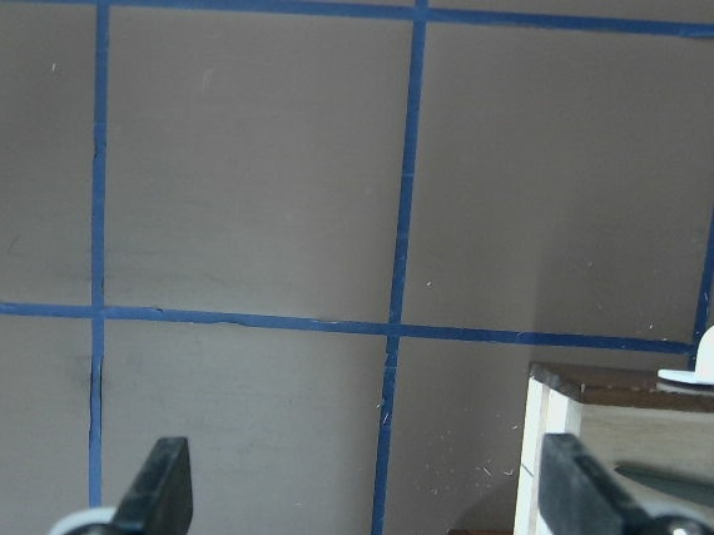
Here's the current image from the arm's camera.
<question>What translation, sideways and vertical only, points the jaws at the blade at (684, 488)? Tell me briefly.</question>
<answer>Slide 20.7 cm to the right and 11.7 cm down.</answer>
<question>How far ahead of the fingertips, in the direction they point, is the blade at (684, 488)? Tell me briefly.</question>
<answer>18.4 cm or so.</answer>
